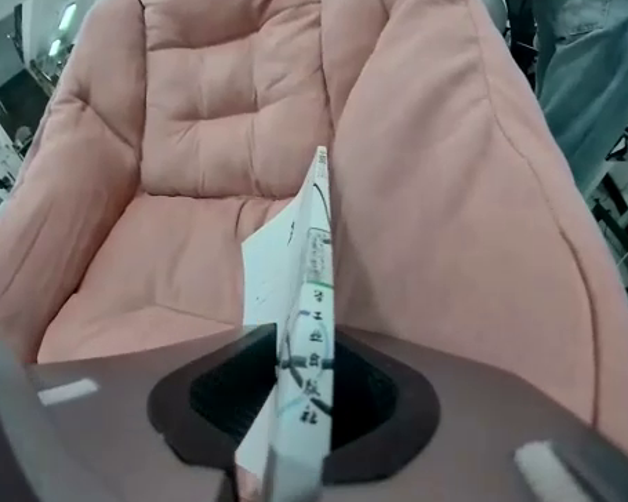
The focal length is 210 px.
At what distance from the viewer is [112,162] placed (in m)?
0.24

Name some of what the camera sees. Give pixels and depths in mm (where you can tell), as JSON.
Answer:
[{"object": "book", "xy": [308, 290]}, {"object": "armchair", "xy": [246, 84], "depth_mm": 245}]

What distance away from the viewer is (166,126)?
0.27 m

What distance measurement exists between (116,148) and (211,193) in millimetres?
199

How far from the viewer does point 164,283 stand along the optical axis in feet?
0.76

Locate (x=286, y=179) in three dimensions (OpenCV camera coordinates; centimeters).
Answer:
(-3.9, -10.1, 28.2)

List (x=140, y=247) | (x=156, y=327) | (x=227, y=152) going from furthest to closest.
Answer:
(x=227, y=152) → (x=140, y=247) → (x=156, y=327)

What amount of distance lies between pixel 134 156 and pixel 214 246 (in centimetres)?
24.5

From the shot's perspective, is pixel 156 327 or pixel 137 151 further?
pixel 137 151

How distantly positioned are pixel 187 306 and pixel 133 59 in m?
0.44

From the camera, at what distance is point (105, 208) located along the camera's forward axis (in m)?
0.23

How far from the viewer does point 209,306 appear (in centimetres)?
23.0

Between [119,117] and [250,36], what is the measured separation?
0.27m

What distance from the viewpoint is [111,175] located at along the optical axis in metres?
0.24

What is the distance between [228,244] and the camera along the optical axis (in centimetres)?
26.8

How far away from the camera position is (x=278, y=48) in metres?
0.21

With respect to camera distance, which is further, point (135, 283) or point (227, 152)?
point (227, 152)

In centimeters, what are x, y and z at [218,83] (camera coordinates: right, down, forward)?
(-14.8, -26.1, 24.5)
